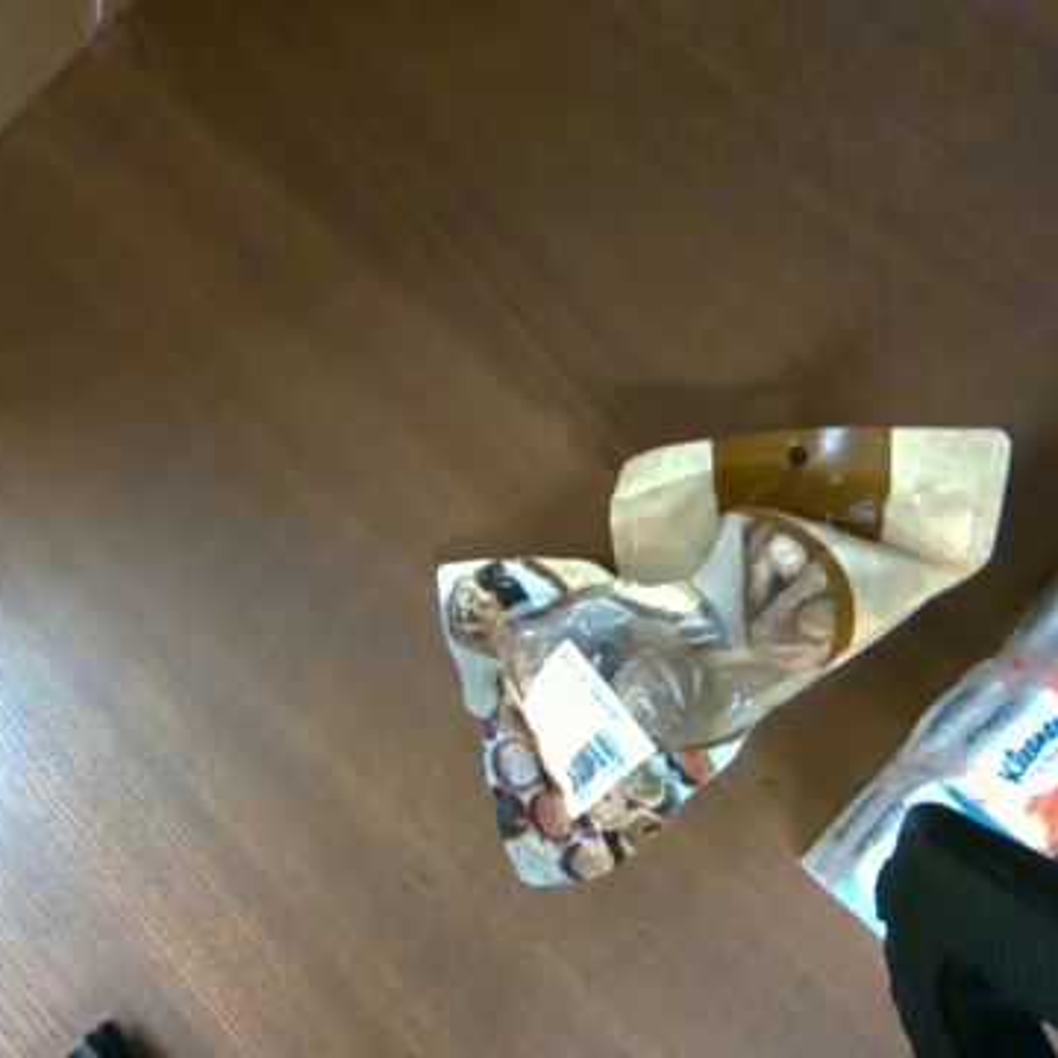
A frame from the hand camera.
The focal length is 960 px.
The real width of the snack bag at (792, 533) is roughly 4.2 inches.
Lengthwise, the snack bag at (792, 533) comes in at around 8.1 inches.
The z-distance from the camera to the snack bag at (792, 533) is 13.8 inches.
